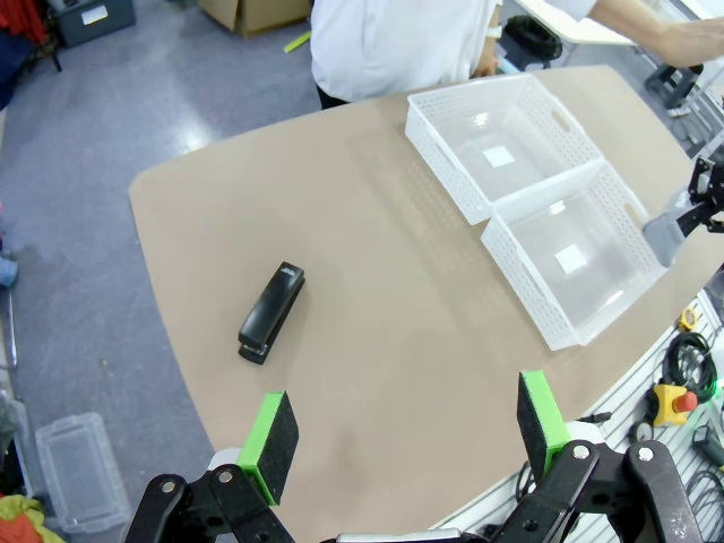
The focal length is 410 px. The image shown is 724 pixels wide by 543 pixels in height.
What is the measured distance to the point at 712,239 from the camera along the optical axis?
0.70 m

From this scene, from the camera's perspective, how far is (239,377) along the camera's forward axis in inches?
17.75

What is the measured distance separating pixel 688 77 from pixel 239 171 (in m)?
3.36

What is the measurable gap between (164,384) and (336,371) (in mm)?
1057

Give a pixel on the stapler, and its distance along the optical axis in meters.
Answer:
(273, 313), 0.434 meters

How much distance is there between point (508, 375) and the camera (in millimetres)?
503

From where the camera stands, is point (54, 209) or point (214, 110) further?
point (214, 110)

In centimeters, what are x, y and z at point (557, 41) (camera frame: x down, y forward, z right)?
(-118.4, 165.3, 96.4)

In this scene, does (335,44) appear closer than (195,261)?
No

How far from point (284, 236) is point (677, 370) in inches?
32.46

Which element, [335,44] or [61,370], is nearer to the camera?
[335,44]

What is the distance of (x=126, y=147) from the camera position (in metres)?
1.63

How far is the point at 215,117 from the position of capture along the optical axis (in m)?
1.76

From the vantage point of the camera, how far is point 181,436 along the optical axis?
1203 millimetres

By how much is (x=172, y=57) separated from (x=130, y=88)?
31.6 cm

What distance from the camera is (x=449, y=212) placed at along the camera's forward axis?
1.929 ft

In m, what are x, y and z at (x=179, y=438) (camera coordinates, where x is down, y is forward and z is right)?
(0.532, 1.198, -0.614)

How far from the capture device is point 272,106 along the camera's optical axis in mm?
1824
